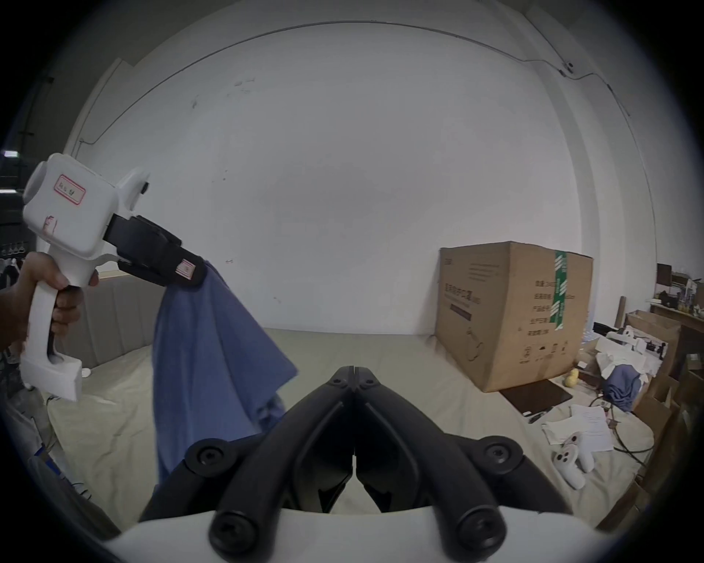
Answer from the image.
Prompt: I need to know if the surface at (274, 249) is closer than 20 in to the camera.
[1] Yes [2] No
Response: 2

Prompt: How far from the camera would you say the surface at (323, 112) is?
[1] 10 in [2] 83 in [3] 41 in [4] 20 in
Response: 3

Prompt: How far does the surface at (245, 291) lie from the point of view of this shot?
[1] 23 in [2] 6 in [3] 46 in [4] 11 in
Response: 3

